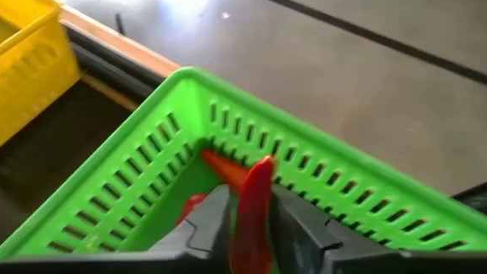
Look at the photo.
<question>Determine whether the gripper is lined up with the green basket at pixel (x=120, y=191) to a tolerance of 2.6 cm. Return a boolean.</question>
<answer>false</answer>
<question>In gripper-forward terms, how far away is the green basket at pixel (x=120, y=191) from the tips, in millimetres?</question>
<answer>12 mm</answer>
